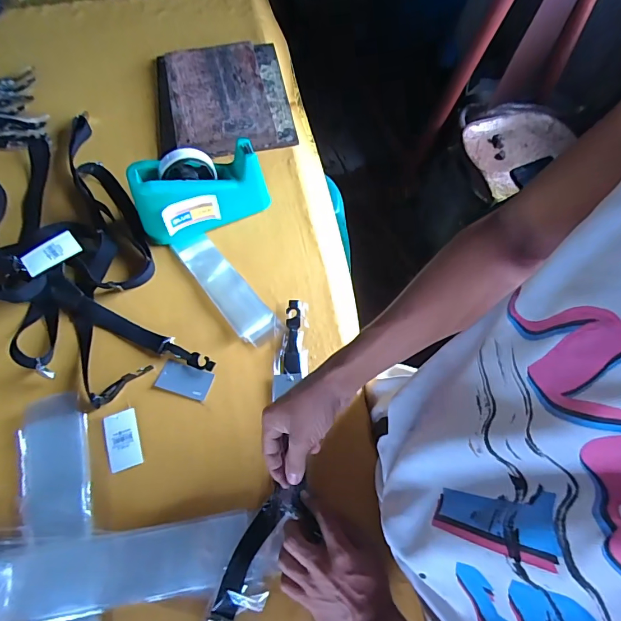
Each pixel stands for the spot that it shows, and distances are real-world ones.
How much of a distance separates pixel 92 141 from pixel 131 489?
0.609 m

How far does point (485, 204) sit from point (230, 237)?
80.8cm

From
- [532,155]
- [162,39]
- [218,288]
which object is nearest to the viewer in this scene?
[218,288]

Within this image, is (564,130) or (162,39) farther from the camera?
(564,130)

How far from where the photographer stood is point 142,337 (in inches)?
22.53

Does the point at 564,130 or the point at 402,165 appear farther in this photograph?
the point at 402,165

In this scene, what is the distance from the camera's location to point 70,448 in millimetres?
505

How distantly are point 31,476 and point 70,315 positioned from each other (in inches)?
8.54

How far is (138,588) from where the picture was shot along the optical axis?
0.440m

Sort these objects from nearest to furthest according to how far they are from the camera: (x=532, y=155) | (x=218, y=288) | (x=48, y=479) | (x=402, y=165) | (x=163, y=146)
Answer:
(x=48, y=479) → (x=218, y=288) → (x=163, y=146) → (x=532, y=155) → (x=402, y=165)

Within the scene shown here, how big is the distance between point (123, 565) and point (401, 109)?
1650 millimetres

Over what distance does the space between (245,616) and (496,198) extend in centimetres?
109.4

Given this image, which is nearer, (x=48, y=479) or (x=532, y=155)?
(x=48, y=479)

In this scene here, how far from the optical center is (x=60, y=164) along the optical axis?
0.719 metres

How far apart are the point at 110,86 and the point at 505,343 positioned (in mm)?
895

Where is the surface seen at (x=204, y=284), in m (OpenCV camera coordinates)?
(-0.160, -0.039, 0.612)

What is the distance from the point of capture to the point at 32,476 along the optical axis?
491 mm

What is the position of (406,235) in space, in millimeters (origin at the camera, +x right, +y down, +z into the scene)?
(380, -296, 1598)

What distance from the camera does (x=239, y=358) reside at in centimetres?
56.5

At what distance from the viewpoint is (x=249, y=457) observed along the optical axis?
20.29 inches

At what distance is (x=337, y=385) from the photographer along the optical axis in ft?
1.321

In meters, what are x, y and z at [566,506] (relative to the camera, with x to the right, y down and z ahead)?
(0.132, 0.102, 0.209)

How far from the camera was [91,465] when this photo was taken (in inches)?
19.69
